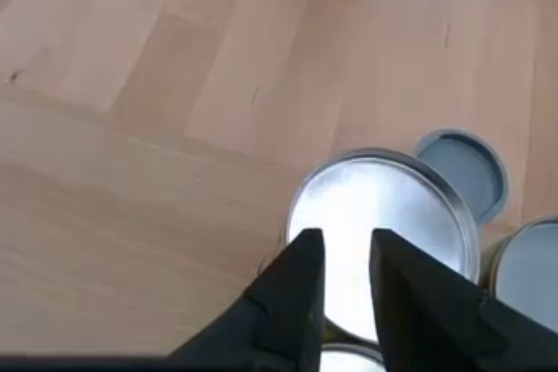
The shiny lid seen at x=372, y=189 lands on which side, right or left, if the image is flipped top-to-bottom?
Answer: Right
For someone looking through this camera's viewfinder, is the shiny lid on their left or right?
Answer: Right
